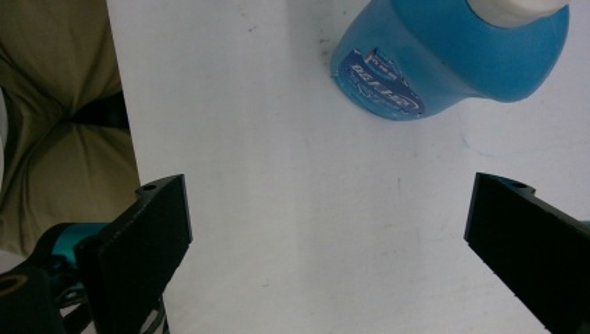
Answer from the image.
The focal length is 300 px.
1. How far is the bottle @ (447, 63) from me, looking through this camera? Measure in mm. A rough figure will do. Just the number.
119
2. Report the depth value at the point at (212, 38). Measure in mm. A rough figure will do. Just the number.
267
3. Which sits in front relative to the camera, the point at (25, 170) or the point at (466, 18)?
point at (466, 18)
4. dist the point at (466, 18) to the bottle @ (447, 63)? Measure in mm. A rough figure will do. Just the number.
17
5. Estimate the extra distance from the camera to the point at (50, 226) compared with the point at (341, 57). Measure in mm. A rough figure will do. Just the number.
162
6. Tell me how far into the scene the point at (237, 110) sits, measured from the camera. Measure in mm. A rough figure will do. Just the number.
273
